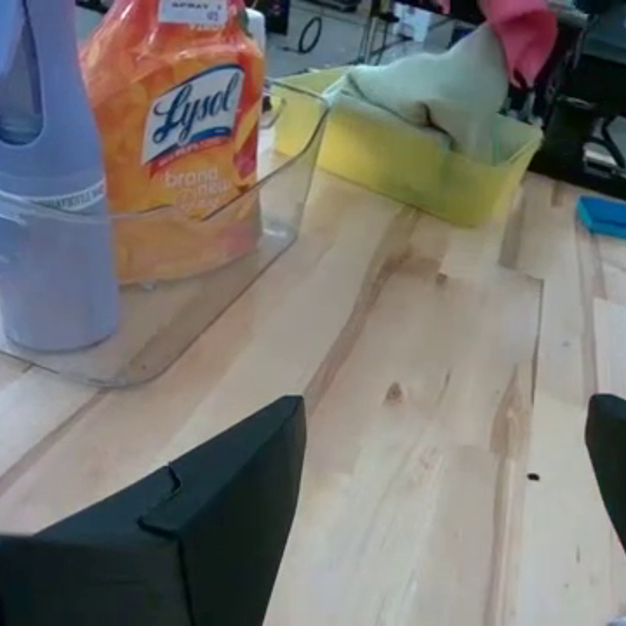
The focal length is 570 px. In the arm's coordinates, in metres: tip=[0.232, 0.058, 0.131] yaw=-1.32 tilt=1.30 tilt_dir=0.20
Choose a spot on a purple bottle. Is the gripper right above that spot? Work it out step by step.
Purple bottle: pixel (9, 44)
Going straight down, the gripper lands: below the image
Offset right in the image: about -0.158 m
Offset up in the image: about 0.144 m
Image right, in the arm's axes = (cos(yaw), sin(yaw)) = (cos(-1.32), sin(-1.32)) = (0.248, -0.969)
Image up, in the arm's axes = (-sin(yaw), cos(yaw)) = (0.969, 0.248)
Move = offset right * image right + offset up * image up = -0.158 * (0.248, -0.969) + 0.144 * (0.969, 0.248) = (0.100, 0.189) m
Target = tip + move = (0.232, 0.058) + (0.100, 0.189) = (0.332, 0.247) m
Length of the move = sqrt(0.100^2 + 0.189^2) = 0.214 m
Lined up (within 0.02 m)? 0.214 >= 0.02, so no
